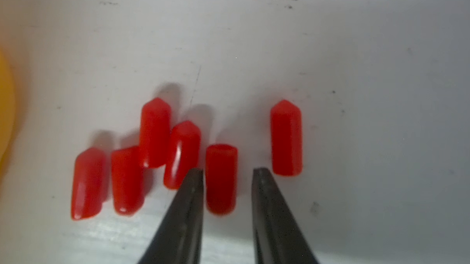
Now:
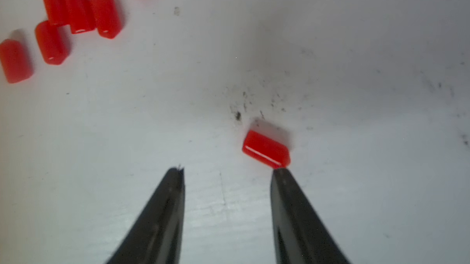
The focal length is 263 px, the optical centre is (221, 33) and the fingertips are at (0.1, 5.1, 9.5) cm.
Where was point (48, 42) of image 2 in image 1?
[126, 183]
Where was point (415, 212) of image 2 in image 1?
out of view
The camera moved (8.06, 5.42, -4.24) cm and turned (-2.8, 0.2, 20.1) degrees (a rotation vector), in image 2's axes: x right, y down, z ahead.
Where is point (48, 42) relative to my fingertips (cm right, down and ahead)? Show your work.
Same point in image 1: (126, 183)
Lens distortion: small
Corrected for the turn = (126, 183) rotated by (2.8, -0.2, -20.1) degrees = (181, 189)
Shift in y = 189 - 42 = 147 px
Pixels from centre = 189 - 33 = 156 px
Depth = (focal length * move down - pixels from centre * move ahead) / shift = (263 * 5.42 - 156 * (-4.24)) / 147 = (1425.46 - (-661.44)) / 147 = 2086.9 / 147 = 14.2 cm
Right of the camera = (x - centre x) * depth / focal length = (48 - 221) * 14.2 / 263 = -9.3 cm
Down from the camera = (y - centre y) * depth / focal length = (42 - 33) * 14.2 / 263 = 0.5 cm
From the fingertips = (right, down, depth) - fingertips = (-9.3, 0.5, 14.2) - (0.1, 5.1, 9.5) = (-9.4, -4.6, 4.7) cm
Between the fingers? no
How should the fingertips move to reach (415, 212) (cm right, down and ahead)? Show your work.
Same point in image 1: out of view, so can't triangulate
Depth by eye ~ 13.3 cm
Right of the camera ~ 9.9 cm
Down from the camera ~ 8.5 cm
From the fingertips = (right, down, depth) - fingertips = (9.9, 8.5, 13.3) - (0.1, 5.1, 9.5) = (9.8, 3.4, 3.8) cm
Between the fingers? no
